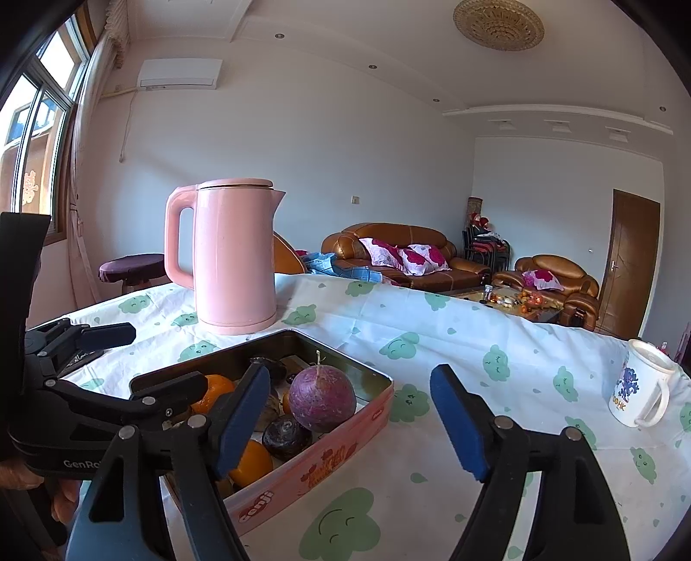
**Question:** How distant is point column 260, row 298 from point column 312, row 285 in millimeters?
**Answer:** 117 millimetres

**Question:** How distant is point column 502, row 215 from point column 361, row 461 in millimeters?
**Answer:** 4603 millimetres

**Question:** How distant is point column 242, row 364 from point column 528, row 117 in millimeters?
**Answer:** 4298 millimetres

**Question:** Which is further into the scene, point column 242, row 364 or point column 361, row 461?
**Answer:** point column 242, row 364

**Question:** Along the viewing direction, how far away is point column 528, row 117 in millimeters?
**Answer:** 2424 millimetres

